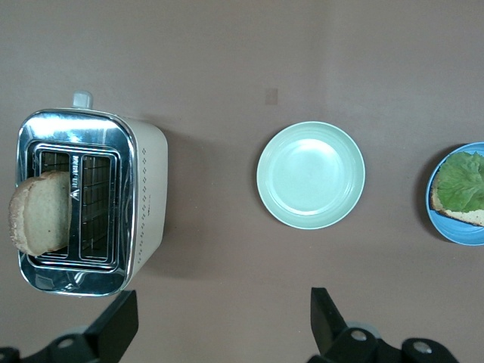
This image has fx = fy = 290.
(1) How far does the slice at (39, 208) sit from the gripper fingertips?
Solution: I estimate 306 mm.
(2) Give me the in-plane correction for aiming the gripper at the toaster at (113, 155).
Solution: The move is 155 mm left and 81 mm up.
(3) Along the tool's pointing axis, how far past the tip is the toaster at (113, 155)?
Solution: Still 212 mm.
